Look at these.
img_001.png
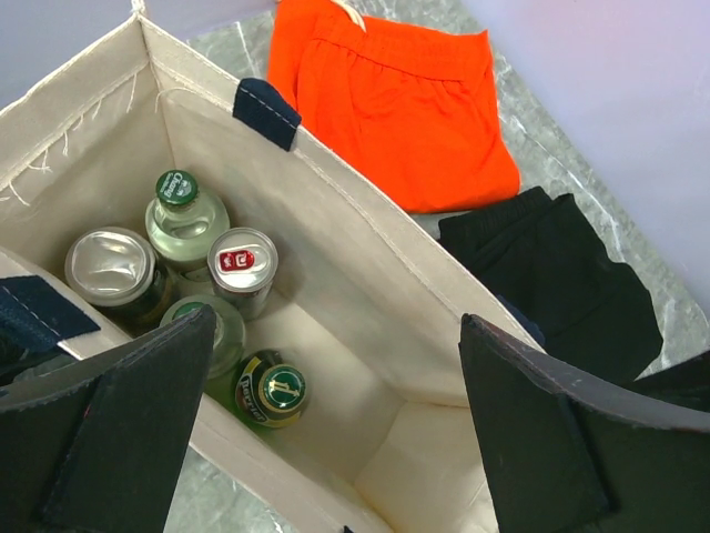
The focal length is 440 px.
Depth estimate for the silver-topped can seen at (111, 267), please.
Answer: About 286 millimetres.
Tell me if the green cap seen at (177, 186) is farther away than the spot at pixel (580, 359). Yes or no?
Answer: no
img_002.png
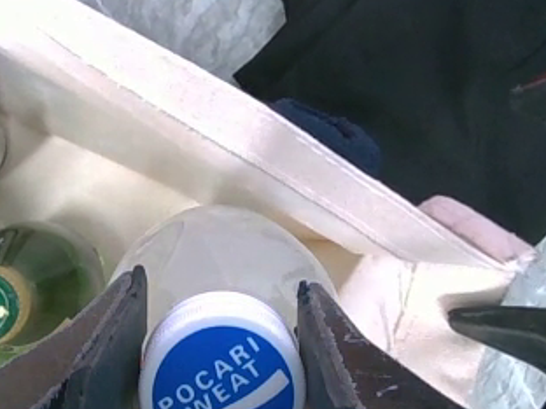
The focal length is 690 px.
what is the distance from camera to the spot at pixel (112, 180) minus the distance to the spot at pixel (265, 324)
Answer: Looks like 308 millimetres.
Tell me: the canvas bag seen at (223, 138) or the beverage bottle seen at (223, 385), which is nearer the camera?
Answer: Should be the beverage bottle.
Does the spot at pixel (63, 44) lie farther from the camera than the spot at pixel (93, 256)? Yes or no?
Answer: no
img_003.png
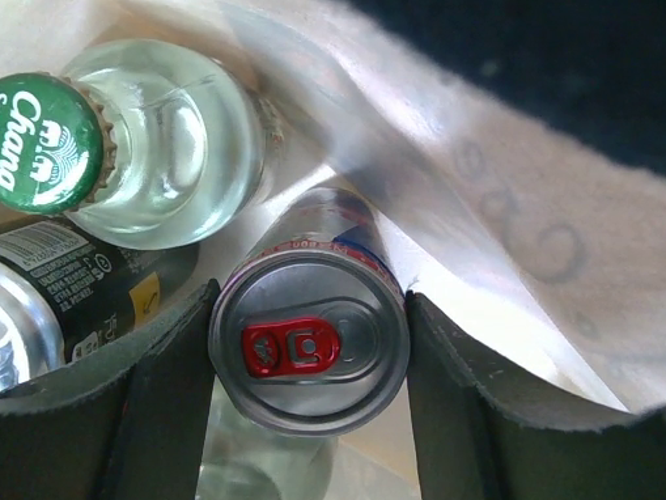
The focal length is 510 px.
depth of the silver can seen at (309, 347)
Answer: It's 127 millimetres away.
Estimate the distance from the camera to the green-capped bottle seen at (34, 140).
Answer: The depth is 95 millimetres.
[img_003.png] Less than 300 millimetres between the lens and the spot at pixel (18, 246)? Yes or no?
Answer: yes
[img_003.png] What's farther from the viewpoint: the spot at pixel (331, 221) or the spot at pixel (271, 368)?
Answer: The spot at pixel (331, 221).
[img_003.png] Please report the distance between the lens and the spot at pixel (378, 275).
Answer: Close to 126 millimetres.
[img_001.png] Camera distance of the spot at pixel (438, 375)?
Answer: 329 millimetres from the camera.
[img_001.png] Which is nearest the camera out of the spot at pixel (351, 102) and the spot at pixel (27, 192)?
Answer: That would be the spot at pixel (27, 192).
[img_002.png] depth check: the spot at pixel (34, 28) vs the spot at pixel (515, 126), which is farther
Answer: My answer is the spot at pixel (515, 126).
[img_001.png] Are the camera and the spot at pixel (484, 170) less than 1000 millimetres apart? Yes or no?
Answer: yes
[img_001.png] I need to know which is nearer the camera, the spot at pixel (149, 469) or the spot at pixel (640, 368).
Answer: The spot at pixel (149, 469) is closer.
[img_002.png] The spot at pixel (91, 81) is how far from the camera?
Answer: Approximately 218 millimetres.
